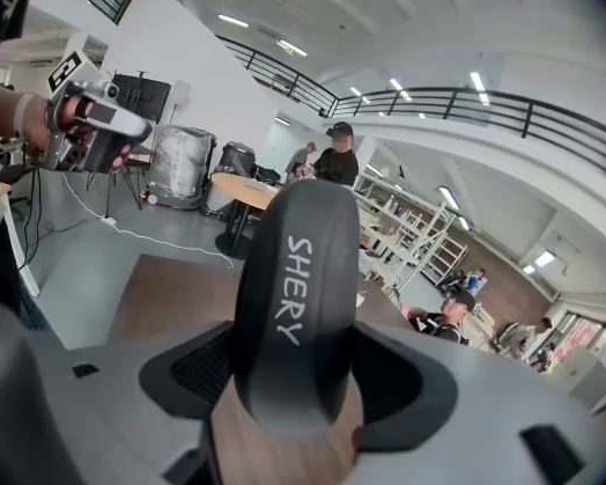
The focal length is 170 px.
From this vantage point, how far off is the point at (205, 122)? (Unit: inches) 105.0 inches
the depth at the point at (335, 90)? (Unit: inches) 242.2 inches
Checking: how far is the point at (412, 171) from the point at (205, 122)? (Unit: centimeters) 543.7 centimeters
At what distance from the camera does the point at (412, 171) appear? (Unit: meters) 4.485 meters
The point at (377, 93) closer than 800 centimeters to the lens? yes
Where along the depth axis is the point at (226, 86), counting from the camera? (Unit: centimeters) 241.8 centimeters
